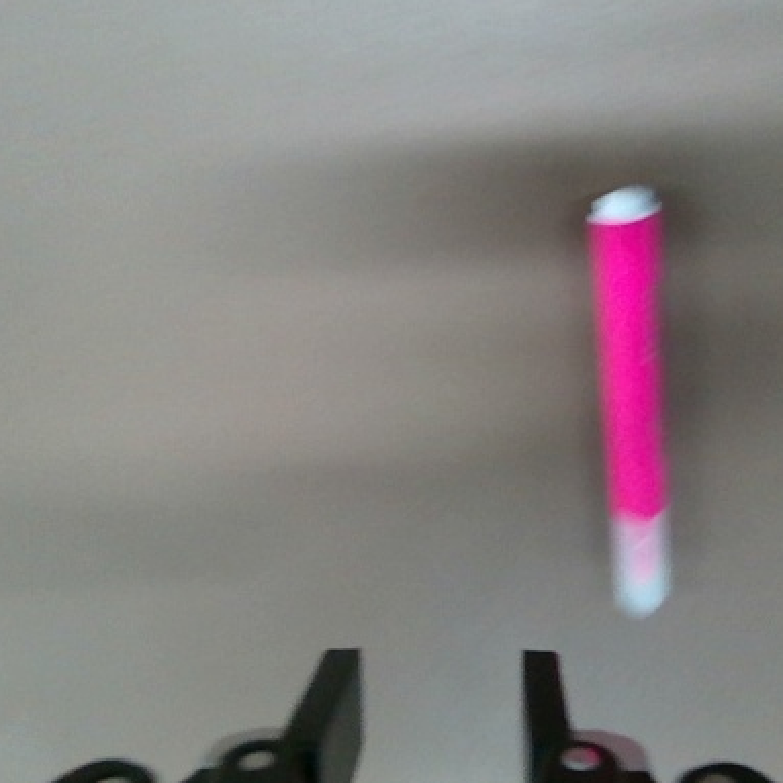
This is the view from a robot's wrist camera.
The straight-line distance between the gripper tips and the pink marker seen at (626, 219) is 12.3 cm.
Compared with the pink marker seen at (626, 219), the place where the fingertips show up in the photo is lower.
